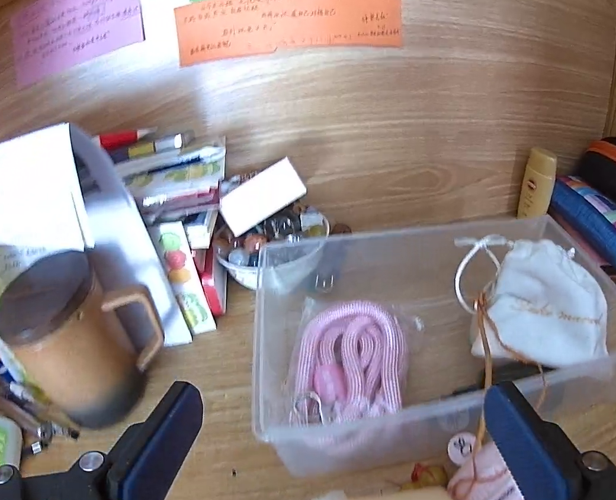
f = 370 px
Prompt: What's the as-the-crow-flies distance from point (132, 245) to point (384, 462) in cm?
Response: 23 centimeters.

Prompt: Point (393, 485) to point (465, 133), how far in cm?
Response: 36 centimeters.

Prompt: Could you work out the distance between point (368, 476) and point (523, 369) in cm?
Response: 12 centimeters.

